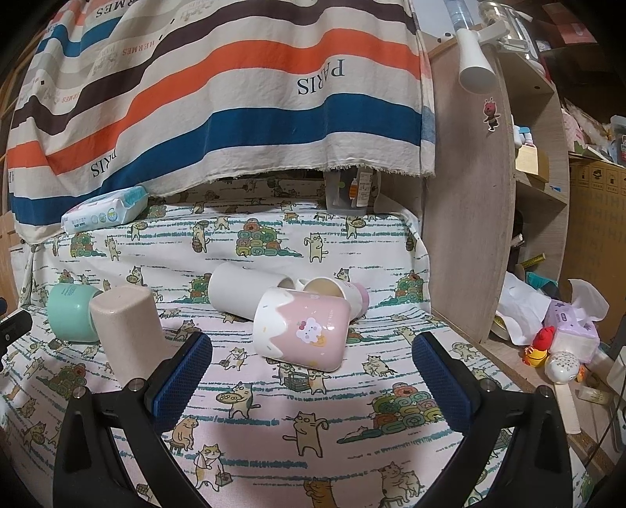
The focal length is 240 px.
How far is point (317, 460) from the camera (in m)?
0.140
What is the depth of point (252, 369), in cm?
24.6
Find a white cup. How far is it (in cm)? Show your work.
Position in the image: (238, 288)
Edge pixels: (243, 317), (255, 269)
Span in the image = sqrt((255 - 243)^2 + (317 - 269)^2) = 49 px
Actual span ≈ 7.2 cm
Distance = focal length * actual span / span in the image = 240 * 7.2 / 49 = 35.3 cm
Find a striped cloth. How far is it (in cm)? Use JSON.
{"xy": [168, 96], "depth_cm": 31.1}
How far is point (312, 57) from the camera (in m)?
0.315
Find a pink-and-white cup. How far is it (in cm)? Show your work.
Position in the image: (298, 327)
Edge pixels: (253, 320), (346, 337)
Span in the image = sqrt((346 - 253)^2 + (337 - 320)^2) = 95 px
Actual span ≈ 9.3 cm
Distance = focal length * actual span / span in the image = 240 * 9.3 / 95 = 23.5 cm
